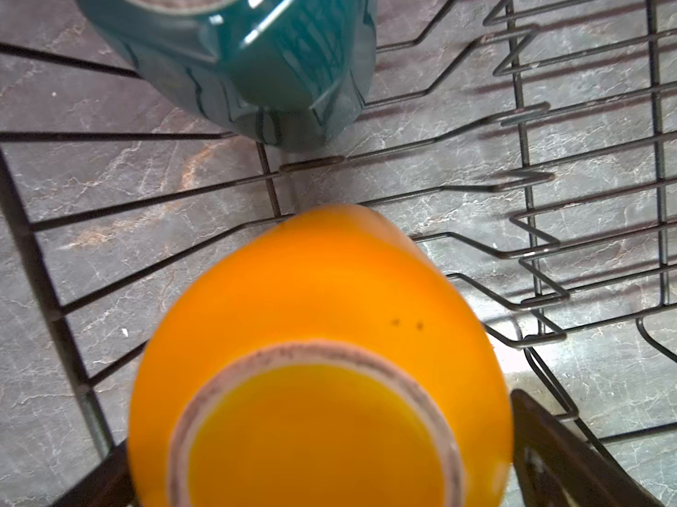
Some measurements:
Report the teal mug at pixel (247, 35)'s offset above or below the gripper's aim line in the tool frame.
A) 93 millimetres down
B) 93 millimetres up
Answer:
B)
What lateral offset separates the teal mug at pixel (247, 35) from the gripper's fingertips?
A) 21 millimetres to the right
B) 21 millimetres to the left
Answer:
B)
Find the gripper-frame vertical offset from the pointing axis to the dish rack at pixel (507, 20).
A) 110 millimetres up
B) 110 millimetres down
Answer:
A)
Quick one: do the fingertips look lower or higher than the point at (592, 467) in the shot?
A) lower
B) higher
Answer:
B)
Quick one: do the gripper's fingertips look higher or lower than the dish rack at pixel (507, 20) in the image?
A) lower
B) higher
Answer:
A)
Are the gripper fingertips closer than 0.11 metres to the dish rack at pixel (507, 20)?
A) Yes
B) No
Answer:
B)
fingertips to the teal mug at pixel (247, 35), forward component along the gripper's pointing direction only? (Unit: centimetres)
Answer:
1.1 centimetres
